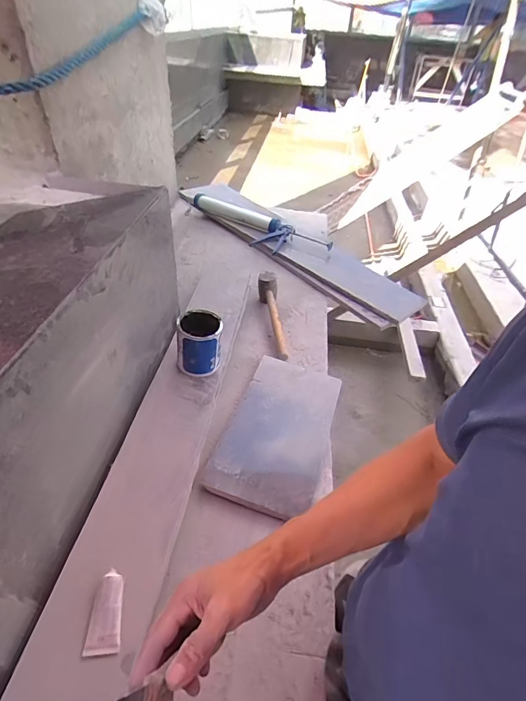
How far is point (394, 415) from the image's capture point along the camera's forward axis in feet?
6.765

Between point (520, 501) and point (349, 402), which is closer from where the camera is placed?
point (520, 501)

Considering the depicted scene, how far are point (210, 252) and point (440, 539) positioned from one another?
142.0 cm

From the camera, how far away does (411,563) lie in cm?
31.1

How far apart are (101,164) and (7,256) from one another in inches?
29.84

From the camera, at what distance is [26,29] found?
32.60 inches

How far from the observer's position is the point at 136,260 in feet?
2.530

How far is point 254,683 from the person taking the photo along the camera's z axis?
56.9 centimetres

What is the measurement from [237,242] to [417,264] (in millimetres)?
959

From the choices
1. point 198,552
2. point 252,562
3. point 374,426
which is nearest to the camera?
point 252,562

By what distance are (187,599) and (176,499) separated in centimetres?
32.9

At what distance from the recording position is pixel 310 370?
1.070 m

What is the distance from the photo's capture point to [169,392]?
84.9 cm

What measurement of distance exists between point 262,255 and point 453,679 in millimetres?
1449

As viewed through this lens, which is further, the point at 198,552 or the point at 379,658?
the point at 198,552

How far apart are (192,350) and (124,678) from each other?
551 millimetres

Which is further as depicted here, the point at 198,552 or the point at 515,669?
the point at 198,552

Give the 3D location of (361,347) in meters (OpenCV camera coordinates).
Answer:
(0.624, -0.022, 2.447)

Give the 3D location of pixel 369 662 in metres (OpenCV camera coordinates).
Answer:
(0.100, 0.296, 0.364)

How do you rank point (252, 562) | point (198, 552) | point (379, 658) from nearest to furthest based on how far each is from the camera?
point (379, 658), point (252, 562), point (198, 552)

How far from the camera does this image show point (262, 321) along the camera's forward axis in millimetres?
1231

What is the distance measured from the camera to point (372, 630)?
14.64 inches

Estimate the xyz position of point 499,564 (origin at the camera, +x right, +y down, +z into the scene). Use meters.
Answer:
(0.129, 0.117, 0.210)
